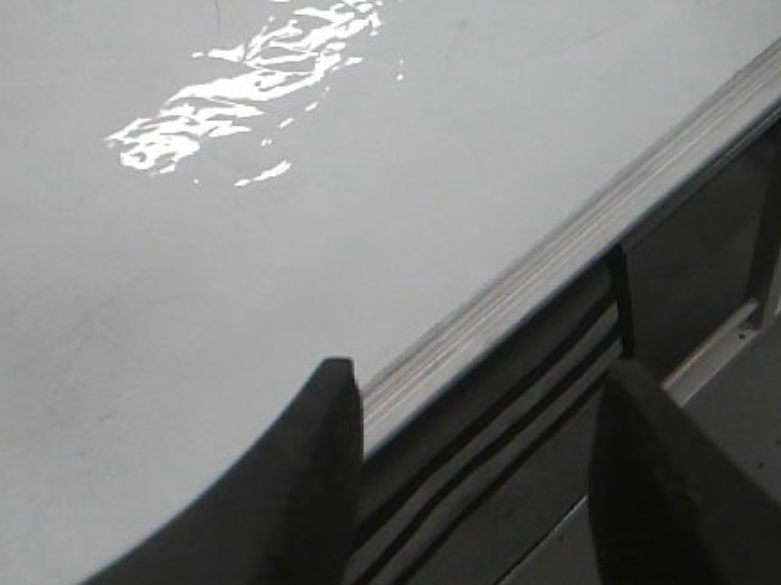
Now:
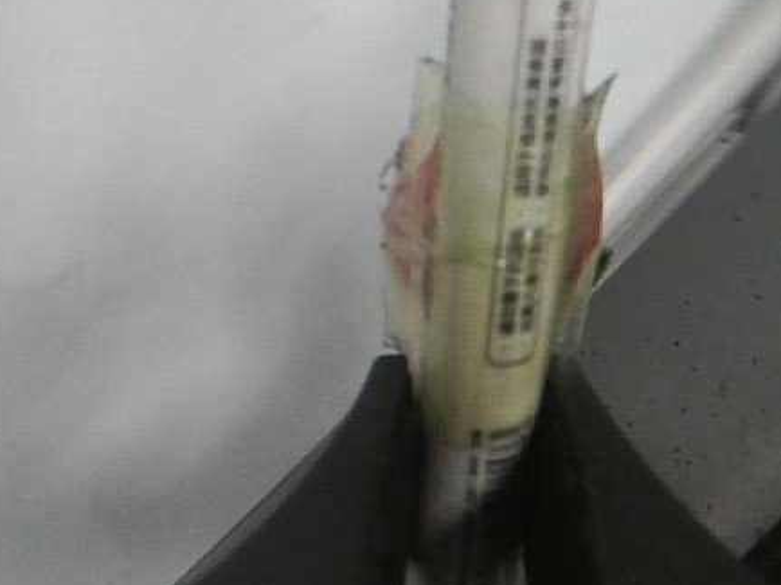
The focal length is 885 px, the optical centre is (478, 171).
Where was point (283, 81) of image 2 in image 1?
[439, 58]
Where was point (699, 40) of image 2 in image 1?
[705, 94]
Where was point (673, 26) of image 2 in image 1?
[687, 80]
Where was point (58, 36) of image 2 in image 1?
[322, 0]
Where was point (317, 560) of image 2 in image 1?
on the gripper
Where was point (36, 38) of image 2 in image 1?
out of view
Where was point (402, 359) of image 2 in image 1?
on the gripper
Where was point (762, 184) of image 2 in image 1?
out of view
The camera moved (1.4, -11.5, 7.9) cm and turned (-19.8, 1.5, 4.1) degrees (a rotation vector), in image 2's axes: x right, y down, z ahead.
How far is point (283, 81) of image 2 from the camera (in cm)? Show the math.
In image 1: (439, 58)
Lens distortion: small
With the camera's turn undone = (439, 58) rotated by (19.8, -1.5, -4.1) degrees = (389, -277)
Disparity in y = -277 - 81 = -358 px
Pixels from centre = -277 - 171 = -448 px
Depth = (focal length × move down - pixels from centre × move ahead) / disparity = (885 × (-11.5) - (-448) × 7.9) / (-358) = (-10177.5 - (-3539.2)) / (-358) = -6638.3 / (-358) = 18.5 cm
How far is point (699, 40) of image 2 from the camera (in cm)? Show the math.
In image 1: (705, 94)
Lens distortion: small
With the camera's turn undone = (705, 94) rotated by (19.8, -1.5, -4.1) degrees = (683, -253)
Disparity in y = -253 - 40 = -293 px
Pixels from centre = -253 - 171 = -424 px
Depth = (focal length × move down - pixels from centre × move ahead) / disparity = (885 × (-11.5) - (-424) × 7.9) / (-293) = (-10177.5 - (-3349.6)) / (-293) = -6827.9 / (-293) = 23.3 cm
